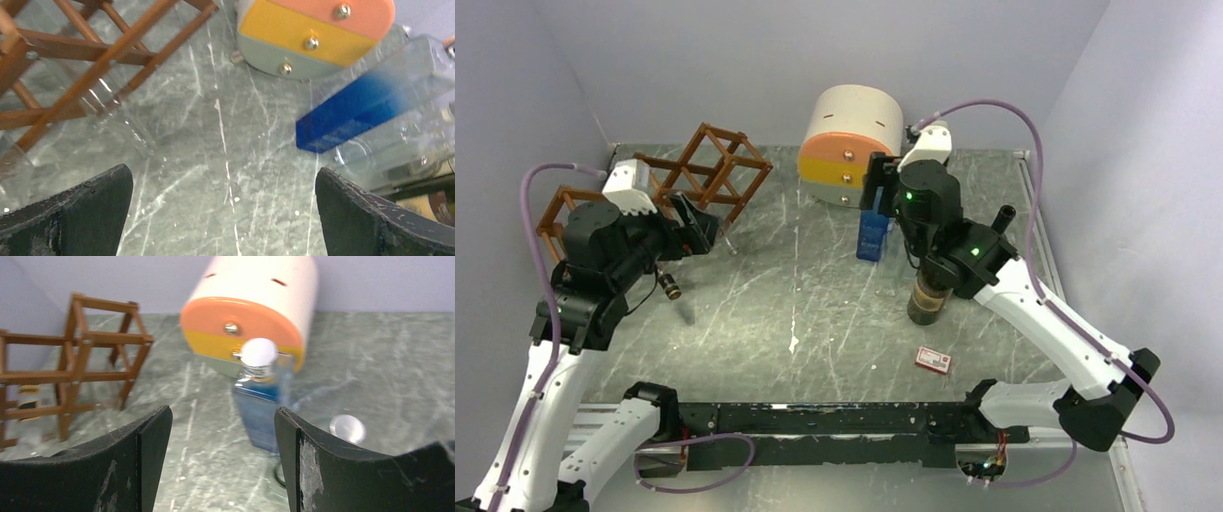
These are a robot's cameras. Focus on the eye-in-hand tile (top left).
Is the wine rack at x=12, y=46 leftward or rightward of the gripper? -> The answer is left.
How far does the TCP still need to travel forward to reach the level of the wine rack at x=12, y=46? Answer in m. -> Looks like 0.112 meters.
